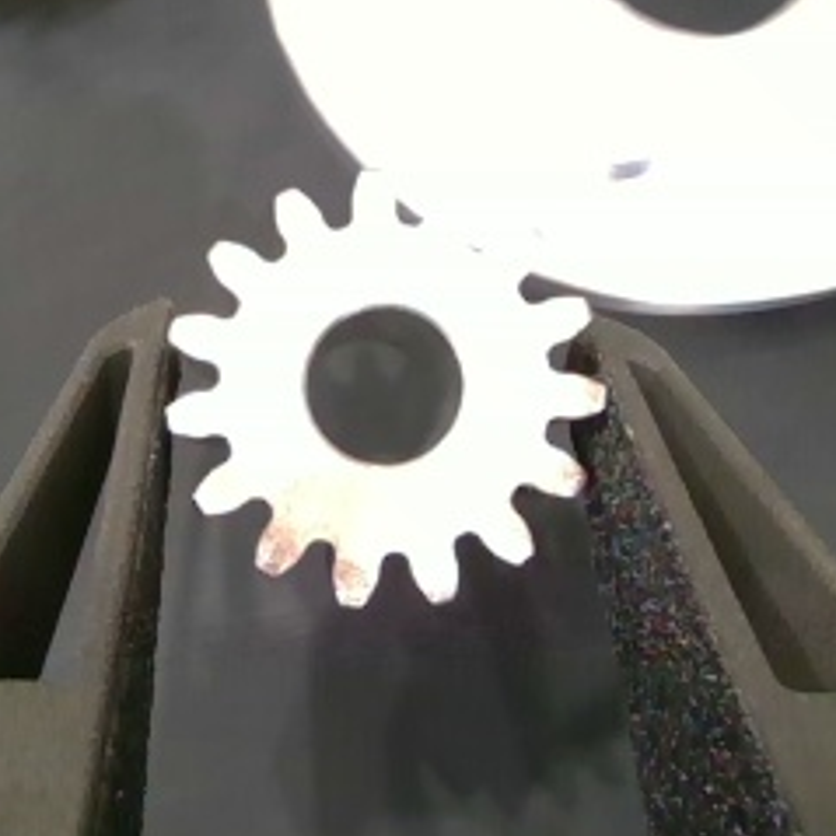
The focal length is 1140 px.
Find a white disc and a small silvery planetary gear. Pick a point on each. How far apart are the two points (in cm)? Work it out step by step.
White disc: at (708, 173), depth ≈ 18.1 cm
Small silvery planetary gear: at (383, 508), depth ≈ 10.2 cm
Gap in the image plane ≈ 7.4 cm
Depth gap = 18.1 − 10.2 = 7.9 cm
Straight-line distance = √(gap in the image plane² + depth gap²) = √(7.4² + 7.9²) = 10.8 cm
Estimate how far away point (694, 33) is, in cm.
19.2
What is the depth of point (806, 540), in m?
0.09
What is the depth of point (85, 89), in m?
0.19
